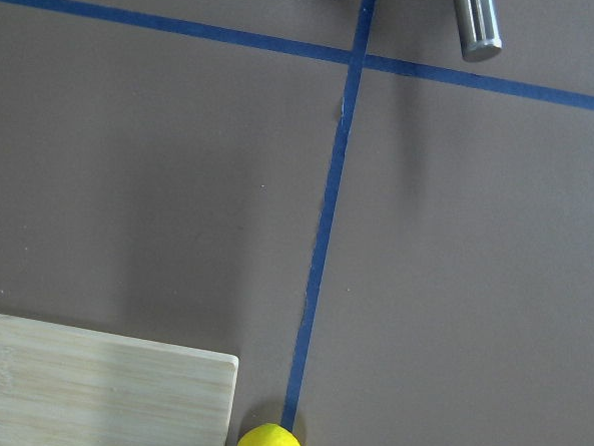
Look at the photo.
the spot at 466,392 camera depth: 35.5 centimeters
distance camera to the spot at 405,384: 35.5 centimeters
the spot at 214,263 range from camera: 35.1 centimeters
